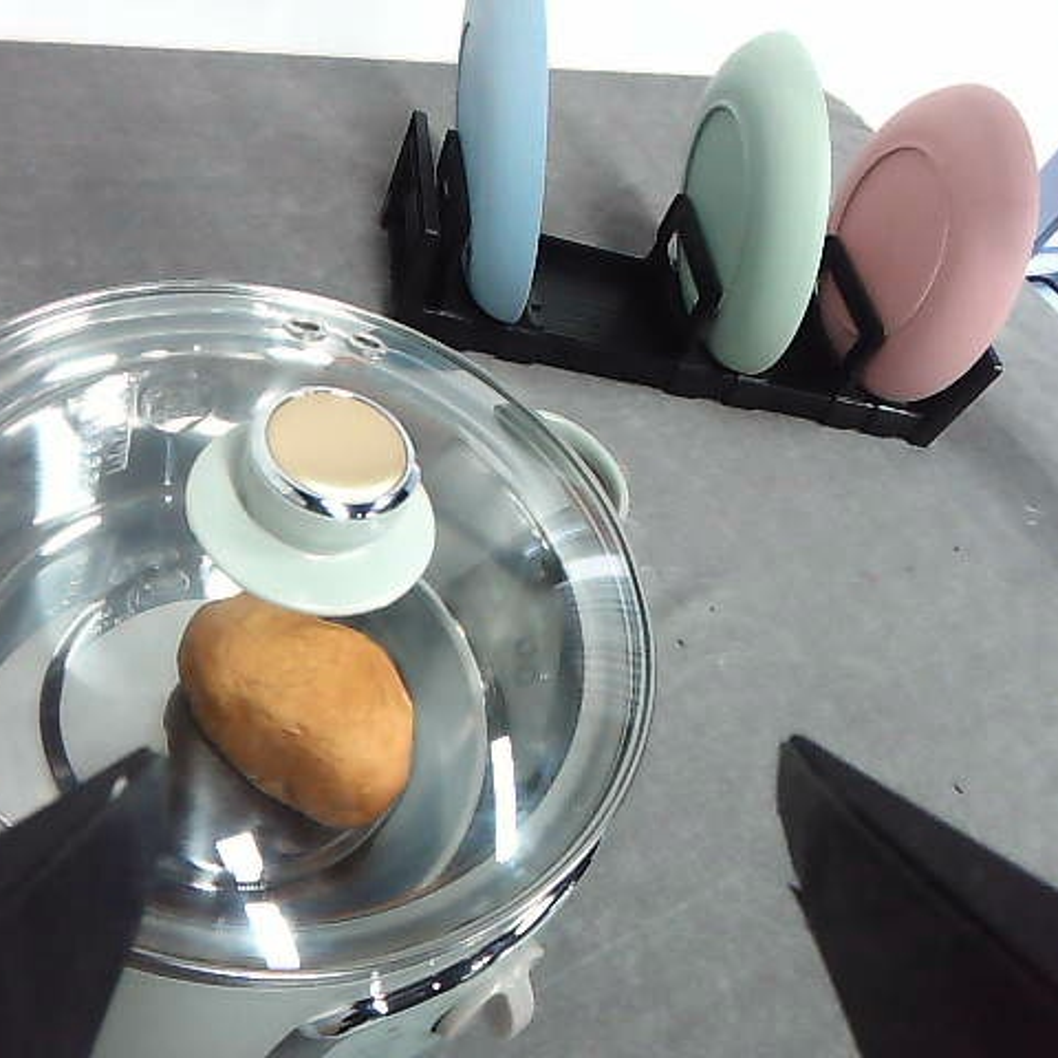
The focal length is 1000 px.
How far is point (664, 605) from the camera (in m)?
0.553
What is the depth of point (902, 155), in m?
0.643
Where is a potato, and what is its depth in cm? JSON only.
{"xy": [298, 699], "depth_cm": 32.7}
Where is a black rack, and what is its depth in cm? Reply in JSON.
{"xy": [607, 314], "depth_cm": 68.9}
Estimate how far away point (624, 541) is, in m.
0.369
